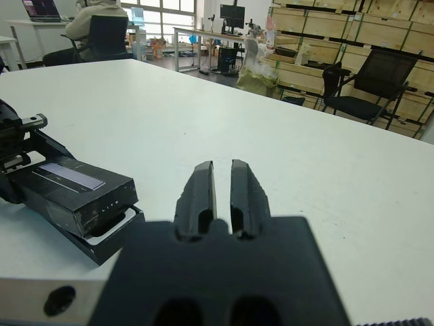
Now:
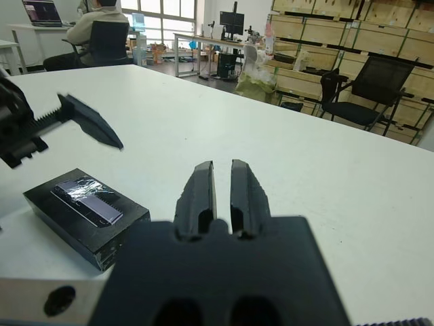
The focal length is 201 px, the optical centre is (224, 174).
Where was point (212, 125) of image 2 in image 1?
[212, 120]
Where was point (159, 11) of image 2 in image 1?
[158, 5]
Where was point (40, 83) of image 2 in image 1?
[38, 78]
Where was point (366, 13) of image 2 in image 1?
[369, 5]
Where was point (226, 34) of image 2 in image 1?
[227, 27]
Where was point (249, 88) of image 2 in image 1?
[250, 83]
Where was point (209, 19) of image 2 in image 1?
[210, 12]
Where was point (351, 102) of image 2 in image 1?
[354, 96]
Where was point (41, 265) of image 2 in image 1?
[36, 262]
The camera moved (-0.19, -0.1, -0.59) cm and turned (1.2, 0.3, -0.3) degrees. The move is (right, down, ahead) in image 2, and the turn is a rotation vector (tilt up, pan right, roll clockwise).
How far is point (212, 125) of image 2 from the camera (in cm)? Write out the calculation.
Match in image 1: (212, 120)
Lens distortion: small
Without the rotation = (212, 120) rotated by (-1.2, -0.3, 0.3) degrees = (211, 124)
Disparity in x = 211 - 212 = -1 px, too small to triangulate
Depth ≈ 44.3 cm
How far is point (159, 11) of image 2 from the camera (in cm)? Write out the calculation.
Match in image 1: (158, 5)
Lens distortion: small
Without the rotation = (158, 5) rotated by (-1.2, -0.3, 0.3) degrees = (159, 11)
Disparity in x = 159 - 159 = 0 px, too small to triangulate
Depth ≈ 434.1 cm
